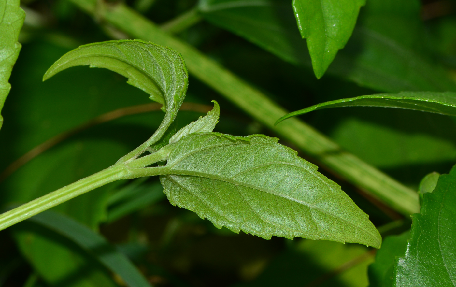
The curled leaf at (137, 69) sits 15.6 cm from the camera.
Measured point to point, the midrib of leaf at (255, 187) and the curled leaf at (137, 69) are 4.4 cm apart.
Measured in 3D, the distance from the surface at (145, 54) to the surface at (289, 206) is 5.2 cm.
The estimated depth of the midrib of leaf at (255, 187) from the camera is 14.7 cm.
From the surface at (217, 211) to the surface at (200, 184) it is 0.8 cm.
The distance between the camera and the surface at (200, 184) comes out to 15.2 cm.
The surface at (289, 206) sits 14.5 cm from the camera.
